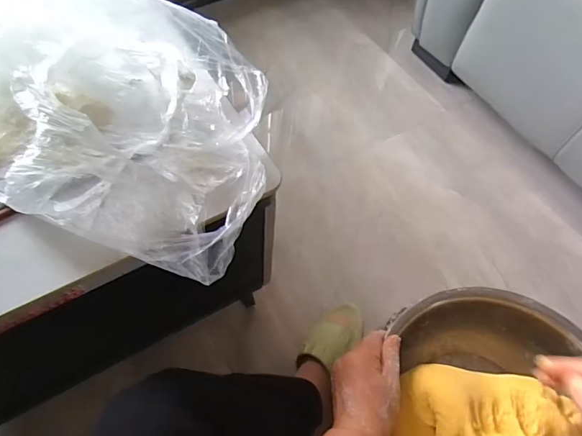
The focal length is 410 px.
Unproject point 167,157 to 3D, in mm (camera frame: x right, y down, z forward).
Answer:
(-130, -63, 411)

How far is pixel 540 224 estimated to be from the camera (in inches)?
36.82

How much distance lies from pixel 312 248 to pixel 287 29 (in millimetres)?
732

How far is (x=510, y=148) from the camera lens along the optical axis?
1.033 m

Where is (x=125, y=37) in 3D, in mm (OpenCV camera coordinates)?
(-175, -190, 414)

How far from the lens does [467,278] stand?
2.857ft

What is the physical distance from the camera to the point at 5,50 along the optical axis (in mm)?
380

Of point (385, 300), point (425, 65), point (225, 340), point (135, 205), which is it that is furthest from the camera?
point (425, 65)

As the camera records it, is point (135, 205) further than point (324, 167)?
No

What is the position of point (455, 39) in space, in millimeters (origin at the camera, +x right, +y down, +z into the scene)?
(402, -442, 1055)

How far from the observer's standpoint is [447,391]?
425mm

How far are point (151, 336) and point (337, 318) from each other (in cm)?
31.6

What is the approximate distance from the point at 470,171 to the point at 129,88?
0.840m

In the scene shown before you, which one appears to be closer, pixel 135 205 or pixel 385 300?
pixel 135 205

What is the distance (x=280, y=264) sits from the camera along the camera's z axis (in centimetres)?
83.0

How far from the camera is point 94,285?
15.09 inches

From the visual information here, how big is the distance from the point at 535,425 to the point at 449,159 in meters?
0.710

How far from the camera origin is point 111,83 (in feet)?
1.346

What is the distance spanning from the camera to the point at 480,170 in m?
1.005

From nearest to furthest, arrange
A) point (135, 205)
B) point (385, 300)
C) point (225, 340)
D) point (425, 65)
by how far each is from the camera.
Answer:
point (135, 205)
point (225, 340)
point (385, 300)
point (425, 65)

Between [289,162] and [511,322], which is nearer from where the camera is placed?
[511,322]

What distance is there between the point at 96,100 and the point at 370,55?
0.903 meters

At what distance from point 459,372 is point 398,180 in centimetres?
59.5
